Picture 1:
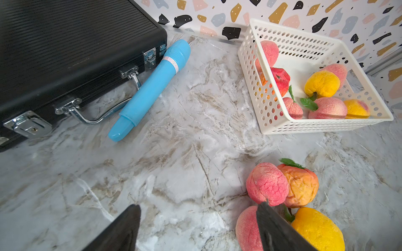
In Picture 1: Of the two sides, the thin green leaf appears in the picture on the right.
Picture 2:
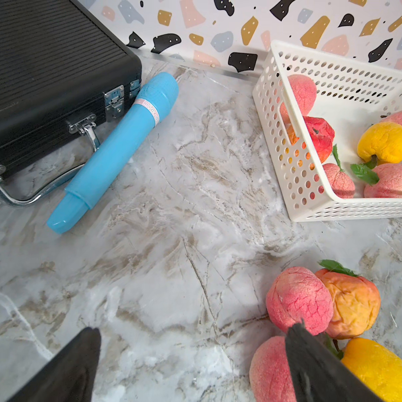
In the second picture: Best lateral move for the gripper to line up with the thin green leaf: right.
